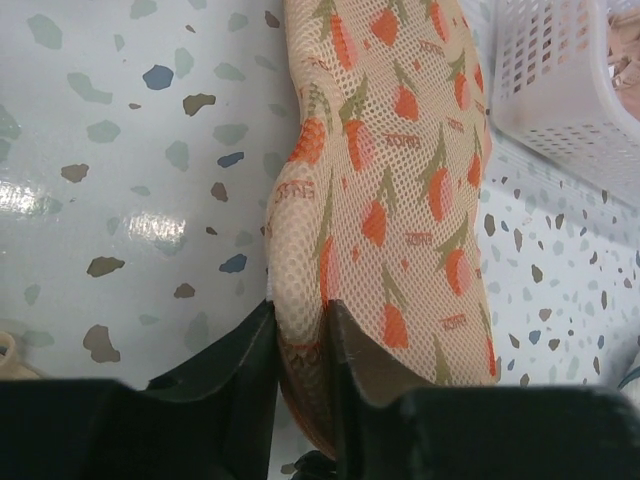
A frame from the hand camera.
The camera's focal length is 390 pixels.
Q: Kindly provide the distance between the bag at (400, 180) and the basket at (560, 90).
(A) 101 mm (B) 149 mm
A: (B) 149 mm
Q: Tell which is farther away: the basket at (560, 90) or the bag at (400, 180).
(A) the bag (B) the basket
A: (B) the basket
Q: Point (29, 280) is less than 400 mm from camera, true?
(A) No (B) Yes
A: (B) Yes
